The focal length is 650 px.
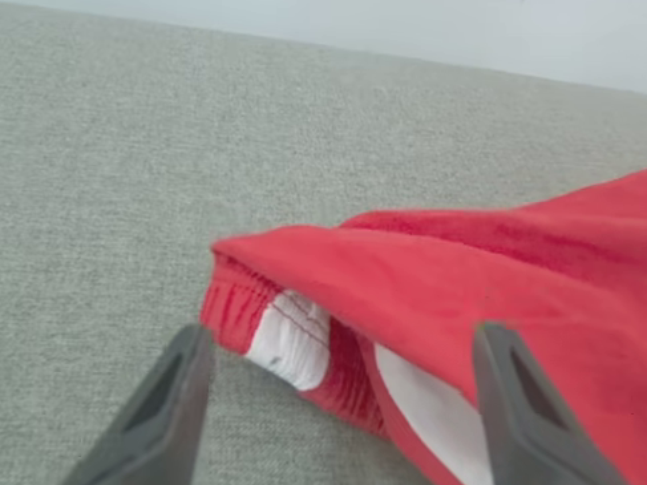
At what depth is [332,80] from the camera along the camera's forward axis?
12.60 inches

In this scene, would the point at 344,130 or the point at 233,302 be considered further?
the point at 344,130

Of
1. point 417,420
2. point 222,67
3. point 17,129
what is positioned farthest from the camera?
point 222,67

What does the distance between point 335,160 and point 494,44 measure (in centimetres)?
35.4

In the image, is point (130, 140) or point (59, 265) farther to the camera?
point (130, 140)

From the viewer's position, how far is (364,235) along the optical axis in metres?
0.160

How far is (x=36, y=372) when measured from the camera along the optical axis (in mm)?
161

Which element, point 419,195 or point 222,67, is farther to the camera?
point 222,67

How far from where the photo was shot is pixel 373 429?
0.161m

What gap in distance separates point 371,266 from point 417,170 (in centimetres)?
11.8

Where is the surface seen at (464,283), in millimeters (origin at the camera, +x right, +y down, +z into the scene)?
(34, 10, 155)

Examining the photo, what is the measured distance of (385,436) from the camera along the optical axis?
162 mm

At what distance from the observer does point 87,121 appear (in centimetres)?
25.0

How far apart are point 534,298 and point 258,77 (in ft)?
0.626

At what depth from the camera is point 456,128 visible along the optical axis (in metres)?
0.299

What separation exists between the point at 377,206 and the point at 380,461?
10.4 centimetres

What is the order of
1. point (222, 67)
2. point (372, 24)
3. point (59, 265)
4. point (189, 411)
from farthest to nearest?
point (372, 24) → point (222, 67) → point (59, 265) → point (189, 411)

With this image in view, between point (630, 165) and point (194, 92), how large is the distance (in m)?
0.200

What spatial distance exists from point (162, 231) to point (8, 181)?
0.055 meters

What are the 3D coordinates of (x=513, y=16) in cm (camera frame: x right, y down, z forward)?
(15.4, -18.1, 54.3)

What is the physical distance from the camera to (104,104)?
264mm

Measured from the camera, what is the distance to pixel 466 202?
247 millimetres

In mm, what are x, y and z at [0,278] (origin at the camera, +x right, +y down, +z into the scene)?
(-91, 10, 183)
